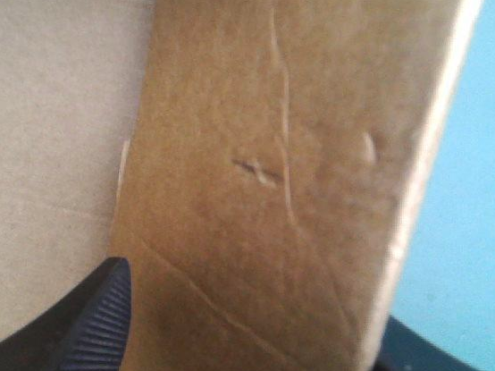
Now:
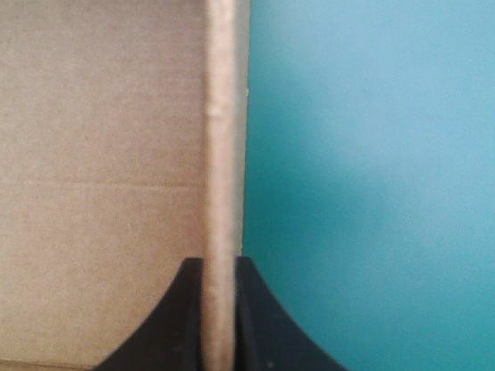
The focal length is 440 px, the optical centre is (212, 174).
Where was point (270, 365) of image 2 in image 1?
on the gripper
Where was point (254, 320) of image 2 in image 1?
on the gripper
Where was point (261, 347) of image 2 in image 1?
on the gripper
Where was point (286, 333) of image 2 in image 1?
on the gripper
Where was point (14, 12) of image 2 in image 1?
out of view
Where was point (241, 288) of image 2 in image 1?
on the gripper
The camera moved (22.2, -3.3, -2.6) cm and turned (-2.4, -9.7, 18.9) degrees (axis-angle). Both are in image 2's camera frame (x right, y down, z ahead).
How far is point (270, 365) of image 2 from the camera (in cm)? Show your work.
Match in image 1: it moves with the camera, so can't triangulate
Depth ~ 7.2 cm
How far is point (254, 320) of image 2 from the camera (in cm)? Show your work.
Match in image 1: it moves with the camera, so can't triangulate
Depth ~ 8.7 cm
